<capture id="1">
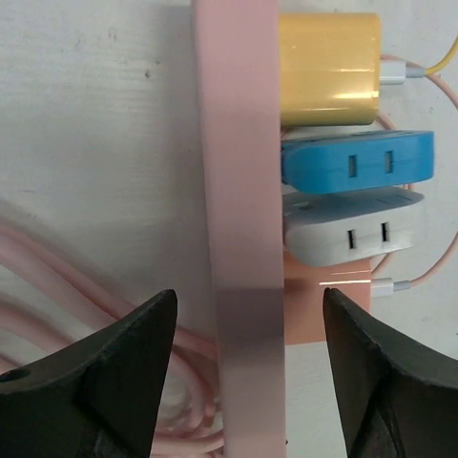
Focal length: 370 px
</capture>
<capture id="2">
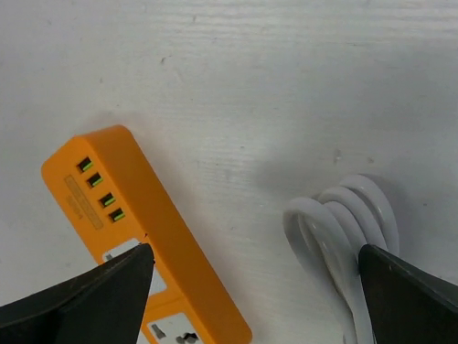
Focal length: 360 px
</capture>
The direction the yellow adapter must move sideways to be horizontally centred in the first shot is left.
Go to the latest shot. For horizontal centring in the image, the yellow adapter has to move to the right.
